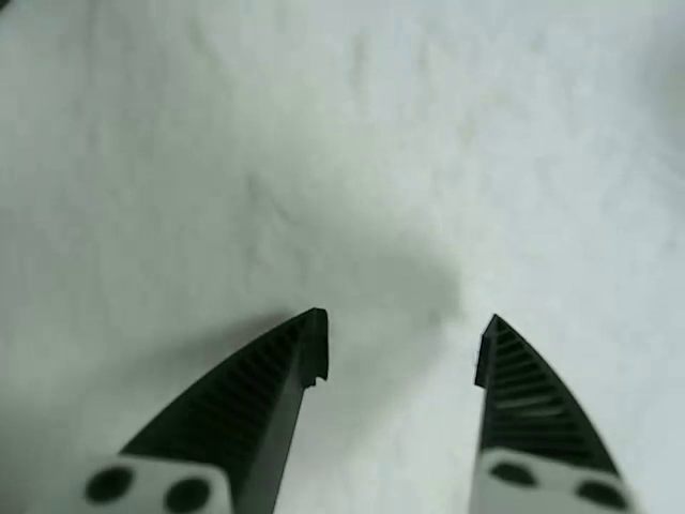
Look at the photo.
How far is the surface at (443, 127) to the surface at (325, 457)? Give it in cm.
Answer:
It's about 9.6 centimetres.
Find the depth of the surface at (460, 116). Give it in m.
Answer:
Somewhere near 0.135 metres.
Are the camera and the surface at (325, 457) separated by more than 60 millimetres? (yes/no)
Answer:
Yes
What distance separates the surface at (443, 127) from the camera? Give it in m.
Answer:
That's 0.134 metres.
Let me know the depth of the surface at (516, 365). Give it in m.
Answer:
It's about 0.103 metres away.
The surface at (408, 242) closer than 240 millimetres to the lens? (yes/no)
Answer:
Yes
